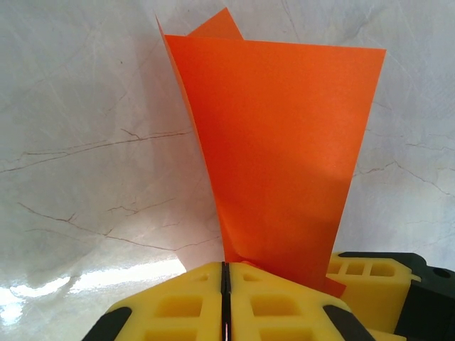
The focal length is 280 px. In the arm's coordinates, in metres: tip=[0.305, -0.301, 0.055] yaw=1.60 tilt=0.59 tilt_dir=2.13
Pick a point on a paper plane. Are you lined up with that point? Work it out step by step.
Paper plane: at (284, 142)
Spot straight below the gripper: (183, 238)
Gap right in the image ≈ 0.032 m
Gap up in the image ≈ 0.042 m
Image right, in the arm's axes = (cos(yaw), sin(yaw)) = (cos(1.60), sin(1.60)) = (-0.029, 1.000)
Image up, in the arm's axes = (-sin(yaw), cos(yaw)) = (-1.000, -0.029)
Move = gap right × image right + gap up × image up = 0.032 × (-0.029, 1.000) + 0.042 × (-1.000, -0.029) = (-0.043, 0.031) m
New position = tip + move = (0.305, -0.301) + (-0.043, 0.031) = (0.262, -0.270) m
Distance to move = √((-0.043)² + 0.031²) = 0.053 m
Lined up (within 0.02 m)? 0.053 ≥ 0.02, so no
